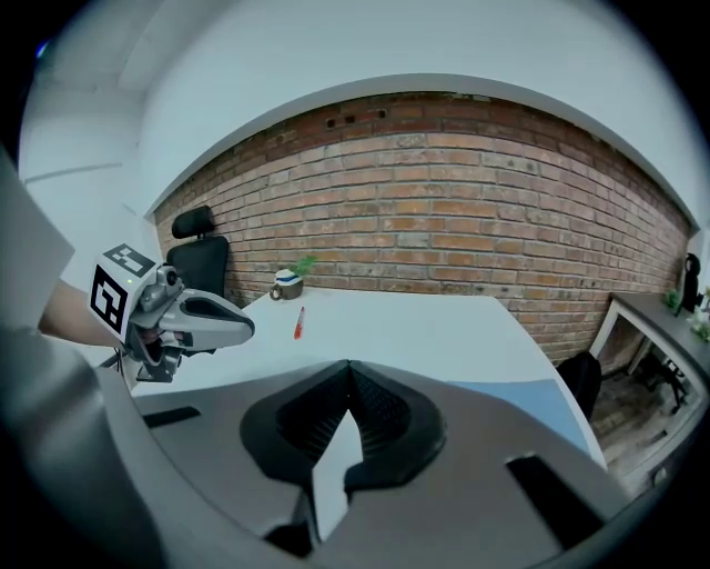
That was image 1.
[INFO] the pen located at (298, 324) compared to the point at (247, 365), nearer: point at (247, 365)
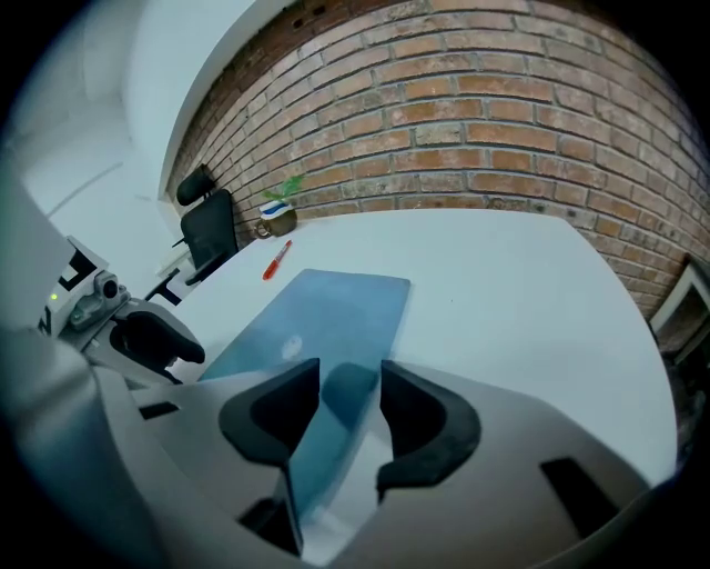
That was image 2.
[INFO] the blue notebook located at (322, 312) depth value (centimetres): 17.3
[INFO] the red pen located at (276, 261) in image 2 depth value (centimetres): 30.5
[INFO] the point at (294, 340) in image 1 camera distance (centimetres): 35.1
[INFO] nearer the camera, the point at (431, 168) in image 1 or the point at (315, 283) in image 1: point at (431, 168) in image 1
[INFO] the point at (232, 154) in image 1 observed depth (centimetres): 66.2
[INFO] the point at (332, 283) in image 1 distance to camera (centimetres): 73.5
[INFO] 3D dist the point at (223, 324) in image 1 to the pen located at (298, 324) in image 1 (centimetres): 26.0
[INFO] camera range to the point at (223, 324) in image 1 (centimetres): 15.2
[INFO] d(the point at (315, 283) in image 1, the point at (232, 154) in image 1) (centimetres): 84.7
